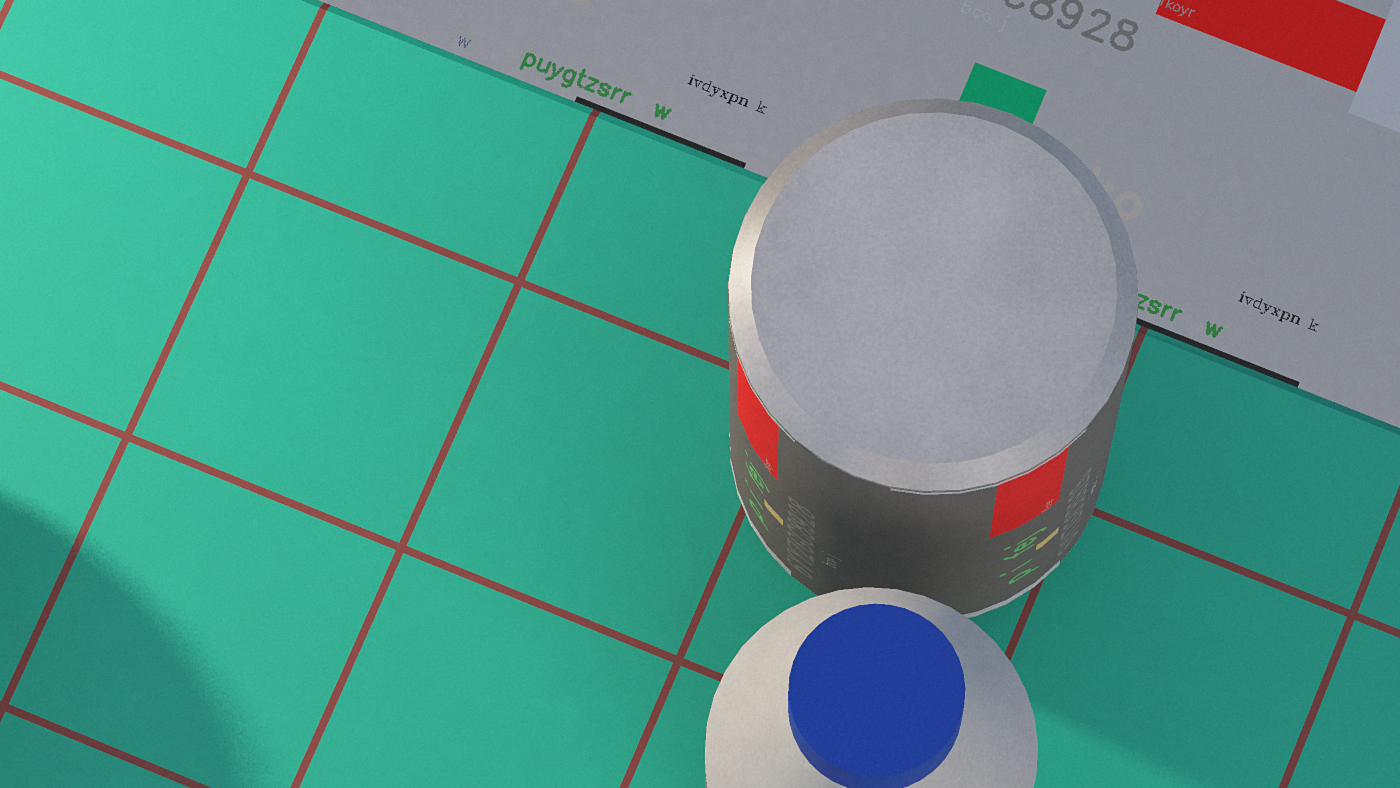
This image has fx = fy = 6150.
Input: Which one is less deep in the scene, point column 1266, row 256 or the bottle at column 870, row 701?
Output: the bottle at column 870, row 701
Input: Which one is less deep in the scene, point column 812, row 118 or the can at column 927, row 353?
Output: the can at column 927, row 353
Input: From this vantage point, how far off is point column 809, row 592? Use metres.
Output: around 1.20 m
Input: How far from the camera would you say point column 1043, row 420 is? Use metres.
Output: around 1.10 m
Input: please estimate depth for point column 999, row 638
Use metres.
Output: around 1.20 m
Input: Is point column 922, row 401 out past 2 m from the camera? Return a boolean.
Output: false
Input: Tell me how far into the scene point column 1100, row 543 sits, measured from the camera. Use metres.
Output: around 1.21 m
